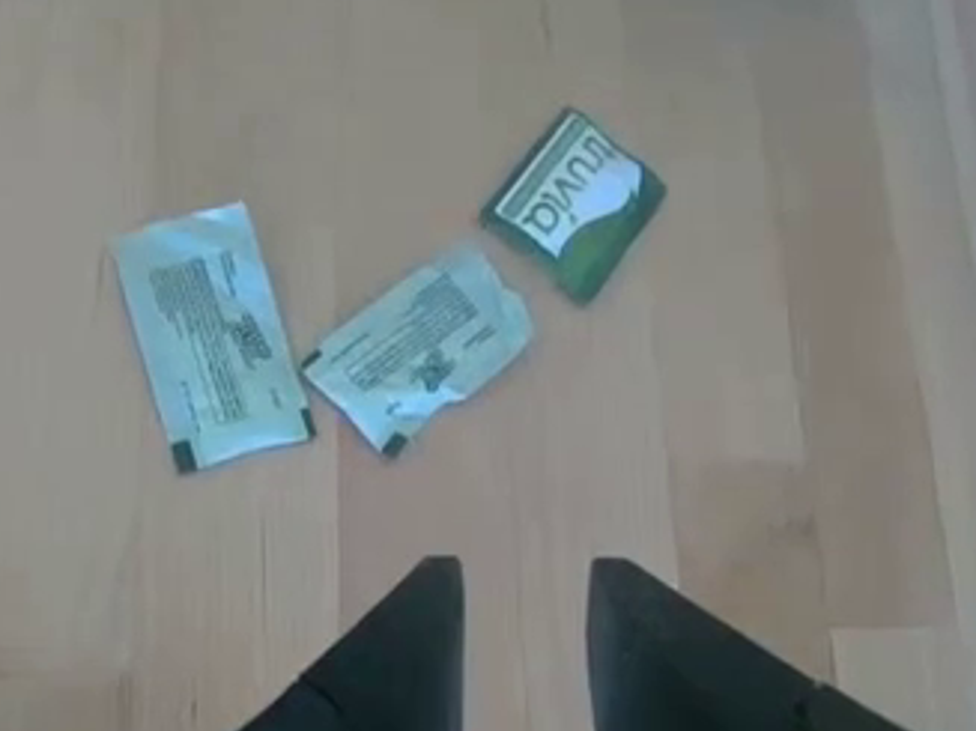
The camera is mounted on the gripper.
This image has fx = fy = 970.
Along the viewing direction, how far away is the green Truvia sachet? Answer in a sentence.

It's roughly 27.9 cm from the lens.

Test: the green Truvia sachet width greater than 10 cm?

no

